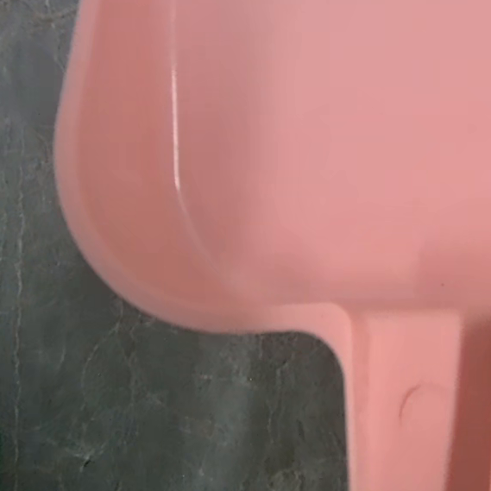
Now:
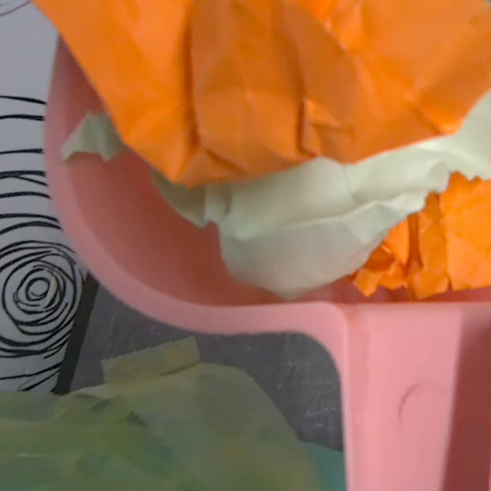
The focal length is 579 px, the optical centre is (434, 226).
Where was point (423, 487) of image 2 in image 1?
moved
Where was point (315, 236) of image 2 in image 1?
moved
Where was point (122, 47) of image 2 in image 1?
moved
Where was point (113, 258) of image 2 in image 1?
moved
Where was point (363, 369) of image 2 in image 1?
moved
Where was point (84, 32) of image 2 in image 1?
moved
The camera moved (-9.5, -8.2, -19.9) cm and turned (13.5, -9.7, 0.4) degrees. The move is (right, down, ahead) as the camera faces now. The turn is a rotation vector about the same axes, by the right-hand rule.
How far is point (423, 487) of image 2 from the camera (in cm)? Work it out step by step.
Match in image 1: it moved, so can't triangulate
Depth ≈ 8.8 cm
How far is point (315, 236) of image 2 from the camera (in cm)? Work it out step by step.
Match in image 1: it moved, so can't triangulate
Depth ≈ 9.3 cm
